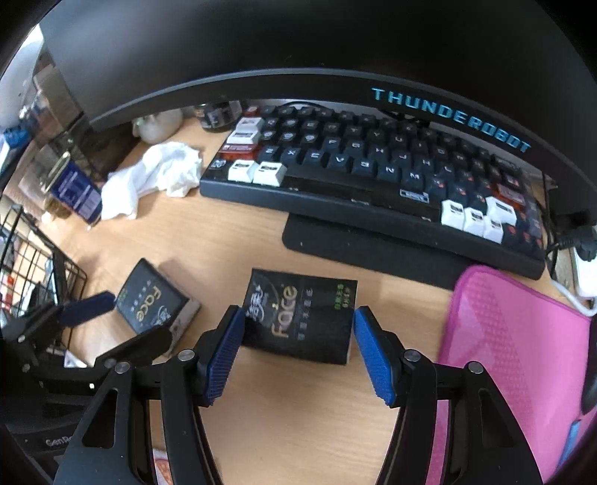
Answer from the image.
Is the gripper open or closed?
The gripper is open.
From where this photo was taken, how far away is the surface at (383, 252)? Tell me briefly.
Somewhere near 14.1 cm.
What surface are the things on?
They are on a light wooden desk.
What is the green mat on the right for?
The mat-like item there is pink, not green.
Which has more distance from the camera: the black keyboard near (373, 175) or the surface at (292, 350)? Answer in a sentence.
The black keyboard near (373, 175) is the farther one.
